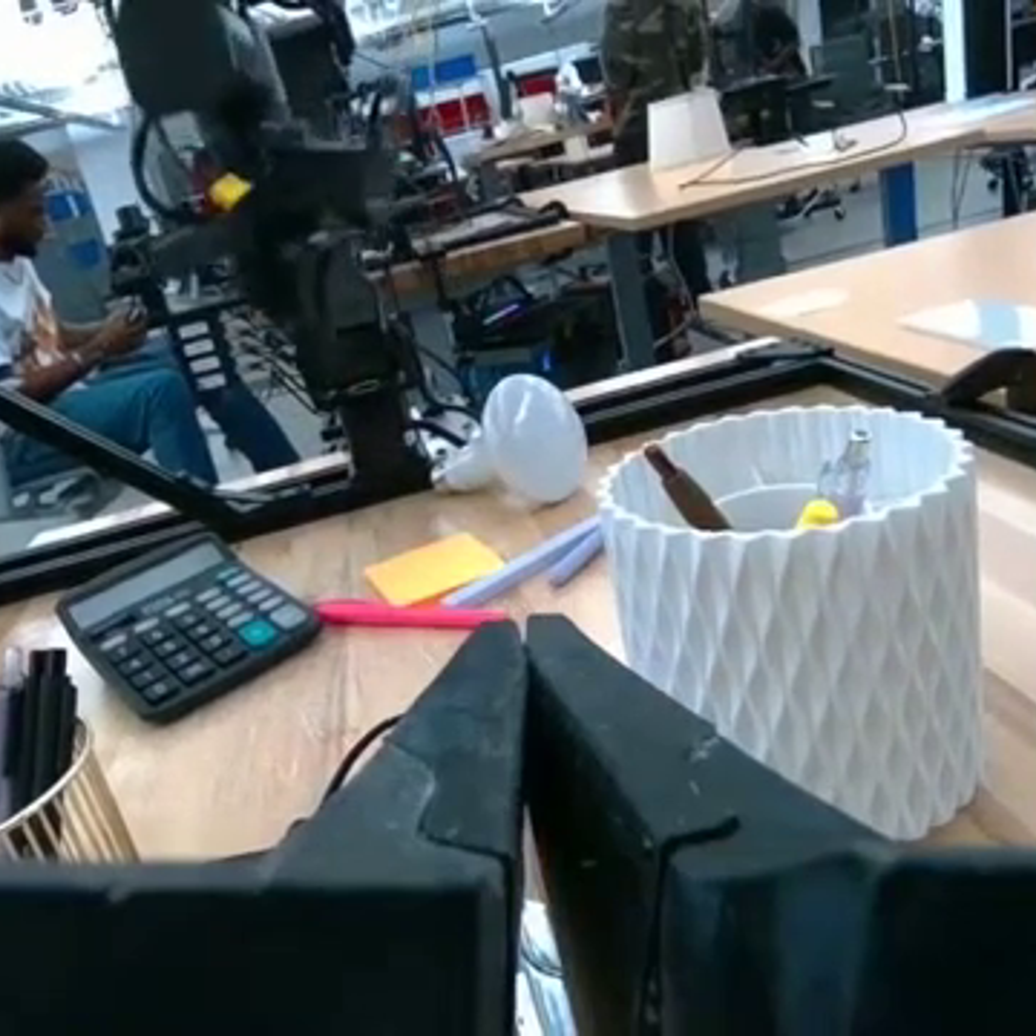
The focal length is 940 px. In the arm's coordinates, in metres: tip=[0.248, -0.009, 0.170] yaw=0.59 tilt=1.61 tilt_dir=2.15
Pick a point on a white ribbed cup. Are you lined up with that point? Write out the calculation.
White ribbed cup: at (798, 602)
Spot straight below the gripper: below the image
Error right in the image ≈ 0.079 m
Error up in the image ≈ 0.150 m
Image right, in the arm's axes = (cos(yaw), sin(yaw)) = (cos(0.59), sin(0.59)) = (0.831, 0.556)
Image up, in the arm's axes = (-sin(yaw), cos(yaw)) = (-0.556, 0.831)
Move = error right × image right + error up × image up = 0.079 × (0.831, 0.556) + 0.150 × (-0.556, 0.831) = (-0.018, 0.169) m
Goal = tip + move = (0.248, -0.009) + (-0.018, 0.169) = (0.230, 0.160) m
Distance to move = √((-0.018)² + 0.169²) = 0.170 m
Lined up (within 0.02 m)? 0.170 ≥ 0.02, so no
